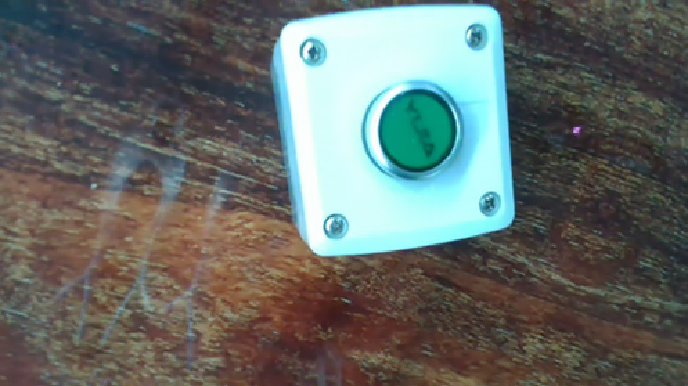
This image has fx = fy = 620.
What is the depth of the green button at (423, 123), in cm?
18.1
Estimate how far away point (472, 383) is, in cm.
29.4
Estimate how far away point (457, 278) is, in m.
0.285
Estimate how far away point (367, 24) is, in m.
0.187
